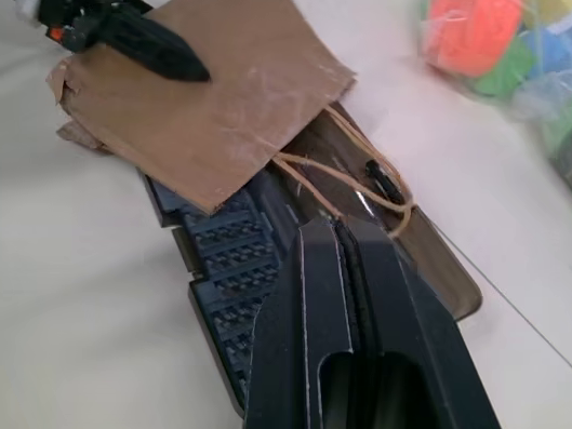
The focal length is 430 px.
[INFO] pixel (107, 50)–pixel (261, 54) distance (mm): 102
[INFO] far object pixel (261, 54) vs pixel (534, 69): pixel (534, 69)
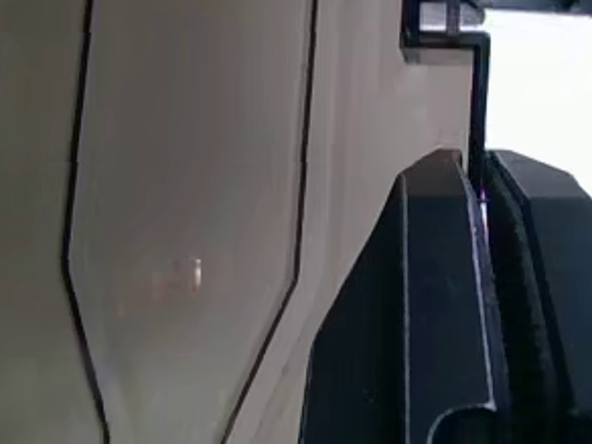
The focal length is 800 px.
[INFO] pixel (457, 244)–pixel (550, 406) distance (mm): 16
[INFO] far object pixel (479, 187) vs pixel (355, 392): pixel (479, 187)
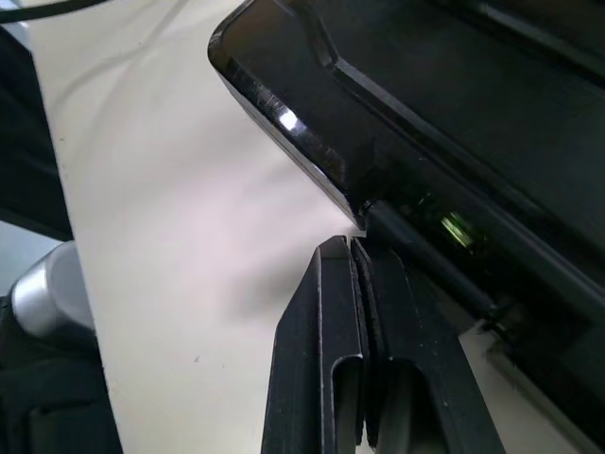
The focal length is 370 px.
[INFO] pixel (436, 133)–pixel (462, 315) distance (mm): 36
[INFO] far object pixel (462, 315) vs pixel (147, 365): pixel (147, 365)
